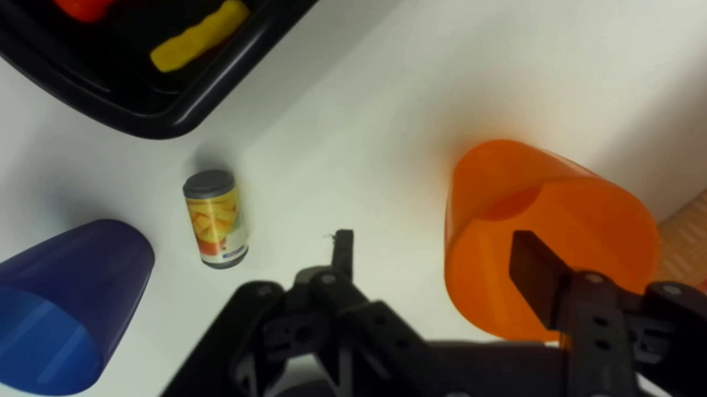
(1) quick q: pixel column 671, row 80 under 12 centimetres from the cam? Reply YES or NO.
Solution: NO
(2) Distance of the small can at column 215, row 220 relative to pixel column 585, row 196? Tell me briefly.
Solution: Approximately 18.4 centimetres.
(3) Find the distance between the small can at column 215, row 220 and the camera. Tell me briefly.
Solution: Roughly 22.0 centimetres.
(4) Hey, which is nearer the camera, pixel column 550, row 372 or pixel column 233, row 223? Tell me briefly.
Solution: pixel column 550, row 372
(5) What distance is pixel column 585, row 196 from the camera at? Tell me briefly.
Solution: Maybe 18.4 centimetres.
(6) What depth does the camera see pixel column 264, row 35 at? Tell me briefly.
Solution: Close to 17.1 centimetres.
